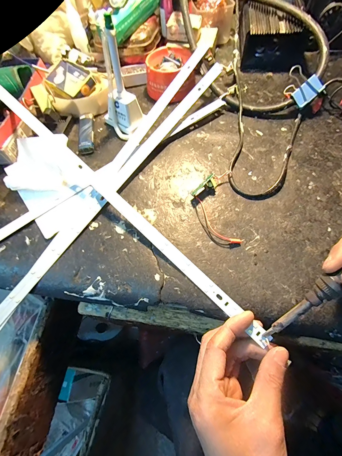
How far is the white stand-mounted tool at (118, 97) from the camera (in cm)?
31.2
